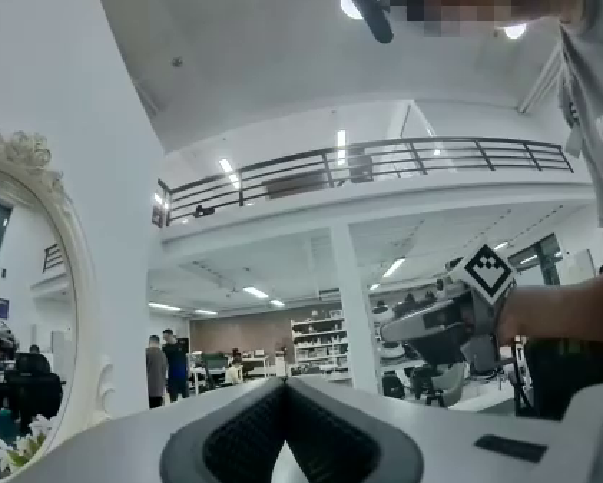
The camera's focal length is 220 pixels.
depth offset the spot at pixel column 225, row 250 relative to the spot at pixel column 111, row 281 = 2.35 m
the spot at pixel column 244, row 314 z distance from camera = 4.82 m
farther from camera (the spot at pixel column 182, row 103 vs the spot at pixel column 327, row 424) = The spot at pixel column 182, row 103
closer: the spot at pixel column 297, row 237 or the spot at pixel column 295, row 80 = The spot at pixel column 297, row 237
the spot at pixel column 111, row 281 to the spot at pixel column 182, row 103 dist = 4.48 m
